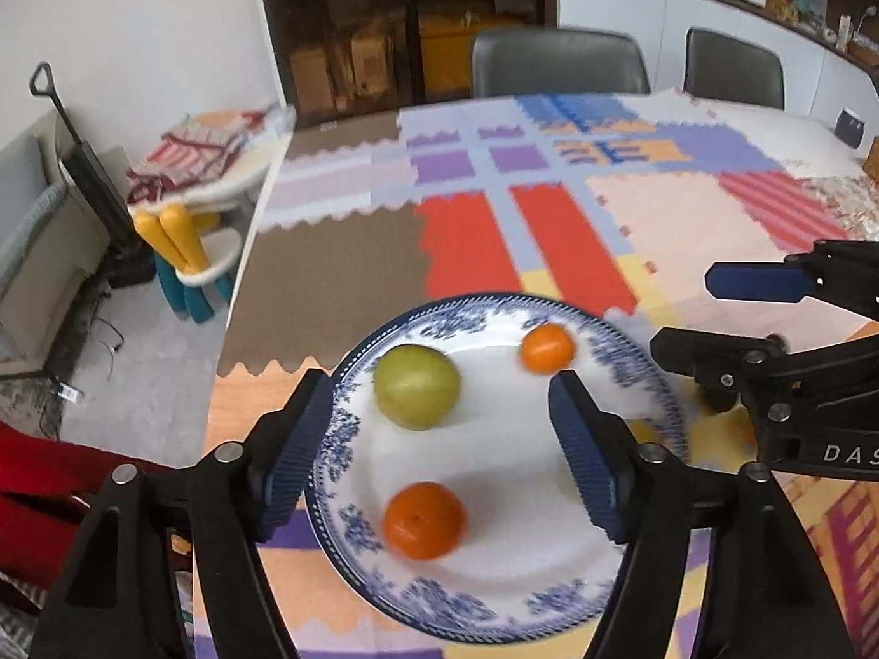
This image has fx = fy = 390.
The green apple stays where it is. Does the orange at x=425, y=519 need to move up or down in the image to get there?
Up
In this photo, which way must the green apple travel vertically to reach the blue-patterned plate at x=531, y=570: up or down?
Down
Quick check: is the green apple less than 0.09 m wide? Write 1 for yes and 0 for no.
1
